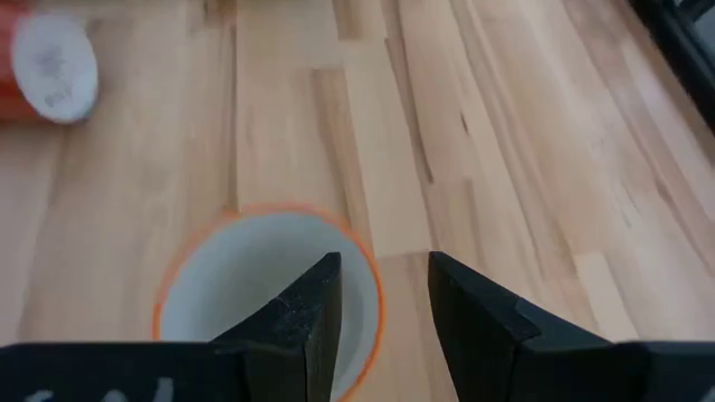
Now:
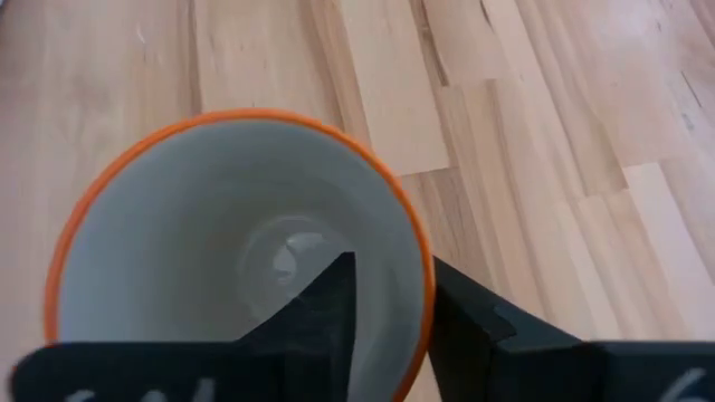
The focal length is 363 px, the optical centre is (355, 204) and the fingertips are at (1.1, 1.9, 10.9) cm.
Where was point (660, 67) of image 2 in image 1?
[604, 174]
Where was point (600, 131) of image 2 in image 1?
[555, 224]
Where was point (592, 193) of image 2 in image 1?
[548, 275]
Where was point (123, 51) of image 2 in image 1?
[179, 142]
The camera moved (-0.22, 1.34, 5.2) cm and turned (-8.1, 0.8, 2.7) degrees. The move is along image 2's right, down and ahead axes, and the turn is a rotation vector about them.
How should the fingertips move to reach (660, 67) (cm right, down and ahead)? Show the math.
In image 1: (604, 174)
Lens distortion: small
Without the rotation = (604, 174) rotated by (8.1, -0.8, -2.7) degrees = (600, 110)
Disparity in x = 600 − 660 = -60 px
Pixels from centre = 600 − 355 = 245 px
Depth = (focal length × move right − pixels from centre × move ahead) ÷ disparity = (363 × (-0.22) − 245 × 5.2) ÷ (-60) = (-79.86 − 1274) ÷ (-60) = -1353.86 ÷ (-60) = 22.6 cm
Right of the camera ≈ 19.2 cm
Down from the camera ≈ -8.6 cm
Offset = (right, down, depth) − fingertips = (19.2, -8.6, 22.6) − (1.1, 1.9, 10.9) = (18.1, -10.5, 11.7) cm
Between the fingers? no
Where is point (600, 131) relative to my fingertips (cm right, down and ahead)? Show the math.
In image 1: (555, 224)
Lens distortion: small
Without the rotation = (555, 224) rotated by (8.1, -0.8, -2.7) degrees = (549, 163)
Disparity in x = 549 − 600 = -51 px
Pixels from centre = 549 − 355 = 194 px
Depth = (focal length × move right − pixels from centre × move ahead) ÷ disparity = (363 × (-0.22) − 194 × 5.2) ÷ (-51) = (-79.86 − 1008.8) ÷ (-51) = -1088.66 ÷ (-51) = 21.3 cm
Right of the camera ≈ 14.5 cm
Down from the camera ≈ -4.4 cm
Offset = (right, down, depth) − fingertips = (14.5, -4.4, 21.3) − (1.1, 1.9, 10.9) = (13.4, -6.3, 10.4) cm
Between the fingers? no
